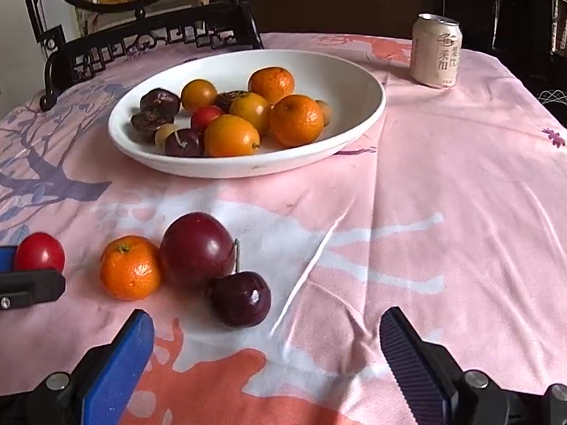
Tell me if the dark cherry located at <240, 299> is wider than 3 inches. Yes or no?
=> no
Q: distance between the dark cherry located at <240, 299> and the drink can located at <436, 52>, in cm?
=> ~36.8 centimetres
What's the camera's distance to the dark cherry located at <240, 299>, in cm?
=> ~14.6 centimetres
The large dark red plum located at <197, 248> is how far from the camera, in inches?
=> ~6.2 inches
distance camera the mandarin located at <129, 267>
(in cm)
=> ~15.7 centimetres
